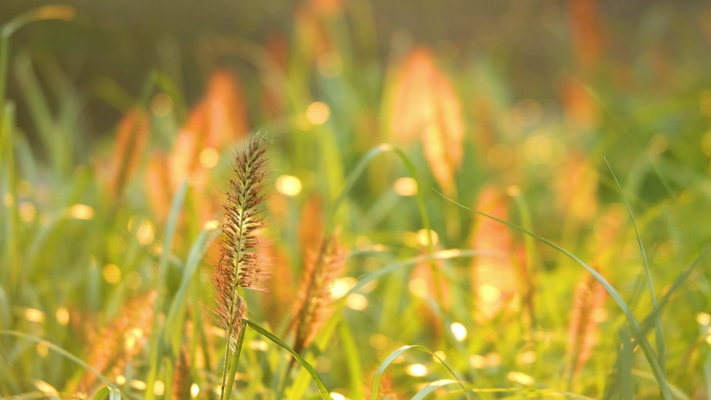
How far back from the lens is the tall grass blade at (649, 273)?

19.9 inches

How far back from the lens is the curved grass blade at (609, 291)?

19.5 inches

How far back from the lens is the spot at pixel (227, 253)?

17.5 inches

